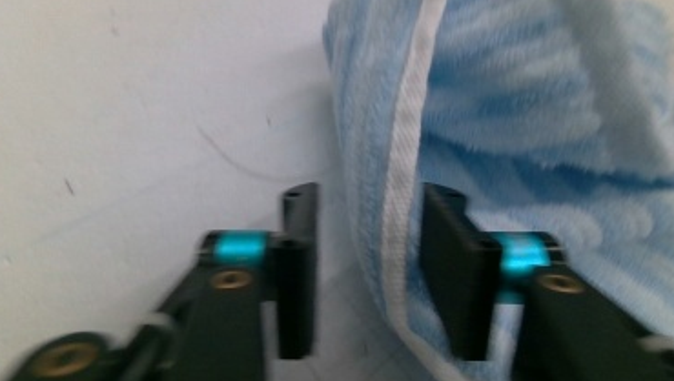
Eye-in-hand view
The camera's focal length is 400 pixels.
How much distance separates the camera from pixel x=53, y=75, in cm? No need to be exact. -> 14 cm.
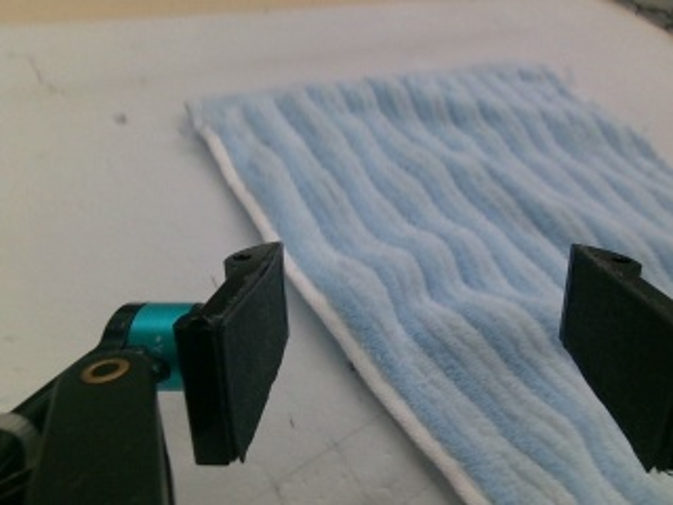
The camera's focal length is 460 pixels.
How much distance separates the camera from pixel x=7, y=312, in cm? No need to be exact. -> 15 cm.
